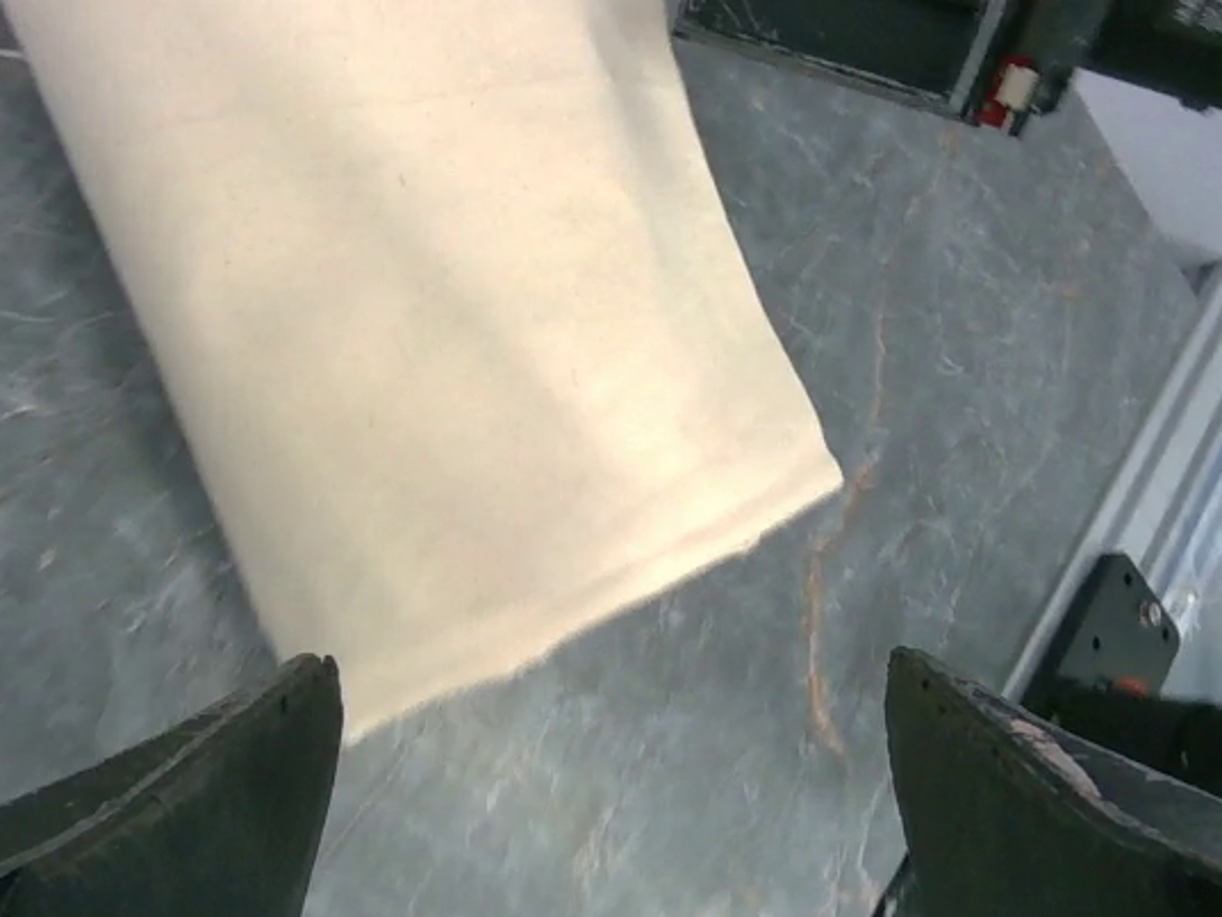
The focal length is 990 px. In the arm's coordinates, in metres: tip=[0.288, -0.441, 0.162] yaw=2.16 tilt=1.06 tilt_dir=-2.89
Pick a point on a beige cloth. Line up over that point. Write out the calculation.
Beige cloth: at (494, 408)
Spot straight below the gripper: (394, 658)
Offset right in the picture ≈ 0.026 m
Offset up in the picture ≈ 0.063 m
Picture right, in the arm's axes = (cos(yaw), sin(yaw)) = (cos(2.16), sin(2.16)) = (-0.556, 0.831)
Picture up, in the arm's axes = (-sin(yaw), cos(yaw)) = (-0.831, -0.556)
Move = offset right · picture right + offset up · picture up = 0.026 · (-0.556, 0.831) + 0.063 · (-0.831, -0.556) = (-0.067, -0.013) m
New position = tip + move = (0.288, -0.441) + (-0.067, -0.013) = (0.221, -0.454) m
Distance to move = √((-0.067)² + (-0.013)²) = 0.068 m
Already lined up (within 0.02 m)? 0.068 ≥ 0.02, so no
